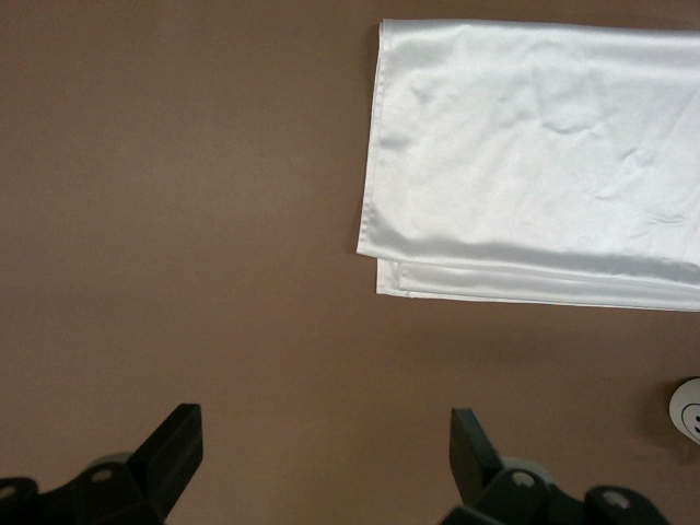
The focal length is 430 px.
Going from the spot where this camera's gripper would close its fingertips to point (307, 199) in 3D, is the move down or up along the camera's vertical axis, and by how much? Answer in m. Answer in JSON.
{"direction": "up", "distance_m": 0.154}

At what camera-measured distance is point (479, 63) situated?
54.6cm

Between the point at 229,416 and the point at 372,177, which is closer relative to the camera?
the point at 372,177

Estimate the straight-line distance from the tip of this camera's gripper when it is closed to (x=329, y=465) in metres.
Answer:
0.503

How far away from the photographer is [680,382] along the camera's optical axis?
588 mm

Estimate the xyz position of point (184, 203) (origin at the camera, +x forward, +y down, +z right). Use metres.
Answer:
(0.582, -0.087, -0.233)

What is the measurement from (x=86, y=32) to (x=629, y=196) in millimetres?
757

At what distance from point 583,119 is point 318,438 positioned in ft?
1.859

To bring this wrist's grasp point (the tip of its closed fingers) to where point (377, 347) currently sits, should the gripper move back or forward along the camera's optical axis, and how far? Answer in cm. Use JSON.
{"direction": "forward", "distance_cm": 42.9}

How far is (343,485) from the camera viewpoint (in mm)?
616

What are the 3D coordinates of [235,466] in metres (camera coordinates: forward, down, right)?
(0.617, 0.292, -0.172)

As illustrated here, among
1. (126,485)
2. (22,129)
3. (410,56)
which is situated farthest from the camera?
(22,129)

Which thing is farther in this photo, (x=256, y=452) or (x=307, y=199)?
(x=256, y=452)

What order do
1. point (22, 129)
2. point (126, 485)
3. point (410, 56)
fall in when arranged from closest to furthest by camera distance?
1. point (126, 485)
2. point (410, 56)
3. point (22, 129)

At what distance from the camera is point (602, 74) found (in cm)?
54.5

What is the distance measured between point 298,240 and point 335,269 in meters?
0.065

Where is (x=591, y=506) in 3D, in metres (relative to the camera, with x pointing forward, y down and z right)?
(0.095, 0.054, 0.054)

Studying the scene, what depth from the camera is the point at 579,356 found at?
0.587 metres

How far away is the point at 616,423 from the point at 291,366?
1.535ft

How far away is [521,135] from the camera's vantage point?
55.7cm

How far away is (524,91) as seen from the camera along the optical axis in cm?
55.0

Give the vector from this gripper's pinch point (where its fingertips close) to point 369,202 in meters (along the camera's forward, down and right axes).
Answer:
(0.407, -0.149, 0.032)

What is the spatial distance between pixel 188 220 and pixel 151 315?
0.480ft

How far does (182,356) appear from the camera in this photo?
23.72 inches

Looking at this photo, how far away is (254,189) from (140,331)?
0.261m

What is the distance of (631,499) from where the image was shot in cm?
9.4
